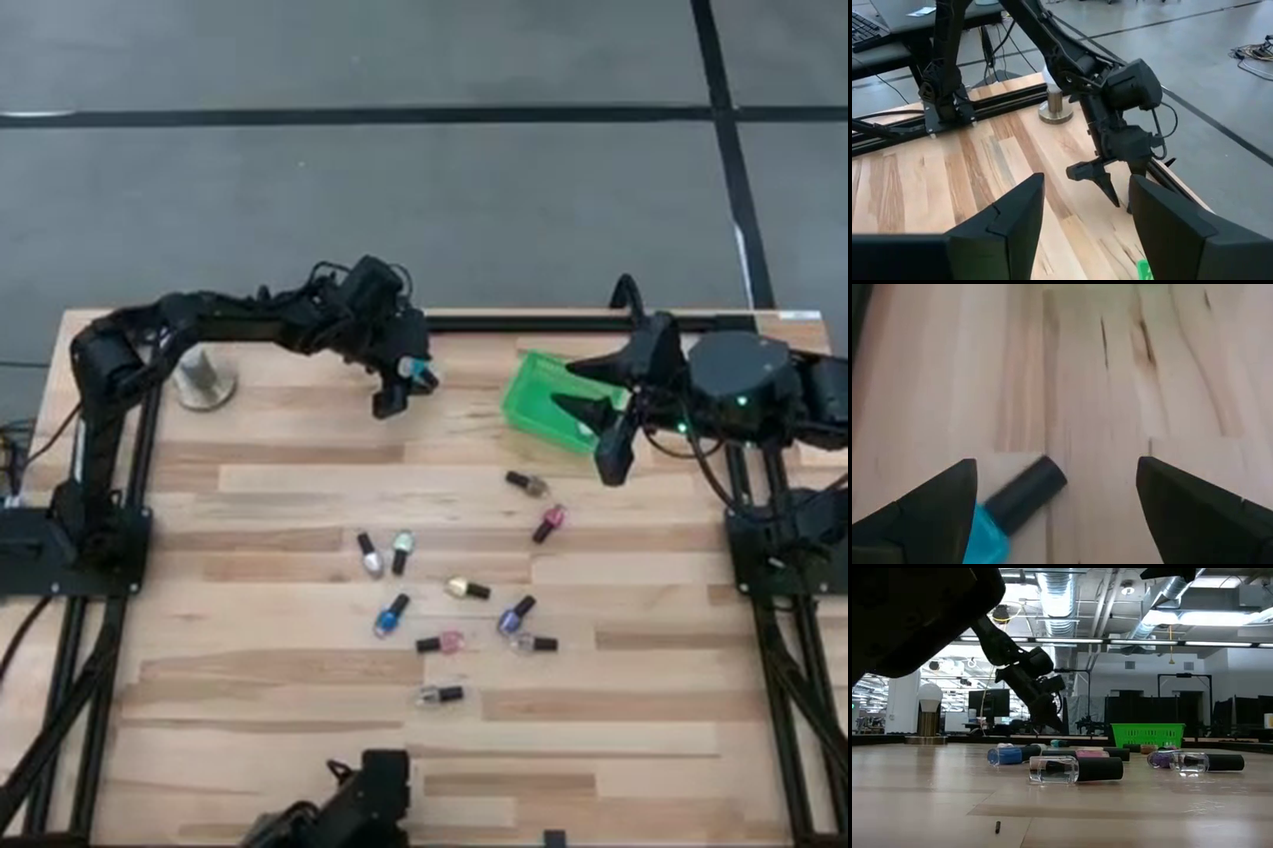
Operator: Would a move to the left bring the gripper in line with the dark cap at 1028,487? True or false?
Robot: true
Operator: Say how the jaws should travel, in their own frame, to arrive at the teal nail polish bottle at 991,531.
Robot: 1.0 in to the left, 1.2 in down, 0.2 in forward
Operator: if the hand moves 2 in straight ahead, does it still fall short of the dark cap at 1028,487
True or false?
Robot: false
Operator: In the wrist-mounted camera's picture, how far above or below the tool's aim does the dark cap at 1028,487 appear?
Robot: 0.8 in down
